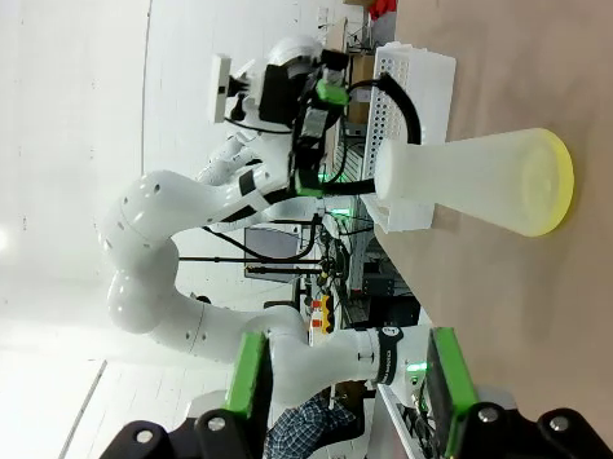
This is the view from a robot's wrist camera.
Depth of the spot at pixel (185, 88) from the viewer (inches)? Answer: It's 159.9 inches away.
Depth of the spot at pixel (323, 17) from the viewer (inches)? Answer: It's 162.9 inches away.
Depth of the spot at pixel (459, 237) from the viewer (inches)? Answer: It's 24.0 inches away.
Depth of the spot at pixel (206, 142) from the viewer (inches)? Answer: It's 168.3 inches away.
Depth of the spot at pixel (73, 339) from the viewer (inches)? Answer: It's 155.3 inches away.
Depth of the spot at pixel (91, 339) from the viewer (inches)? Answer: It's 157.0 inches away.
